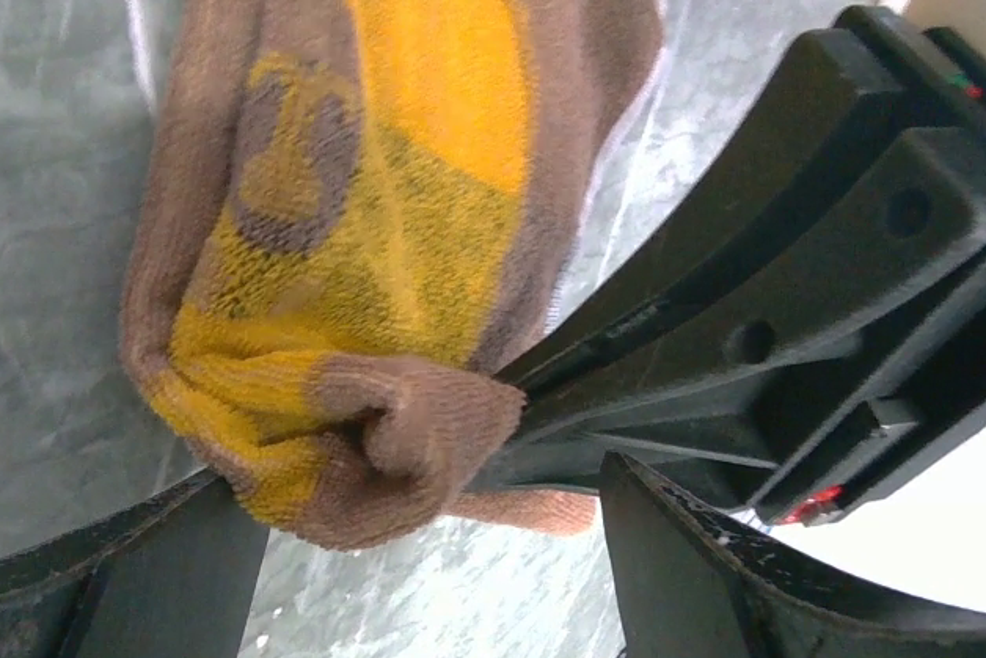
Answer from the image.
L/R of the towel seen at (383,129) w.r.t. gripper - Left
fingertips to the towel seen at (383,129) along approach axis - 1.9 inches
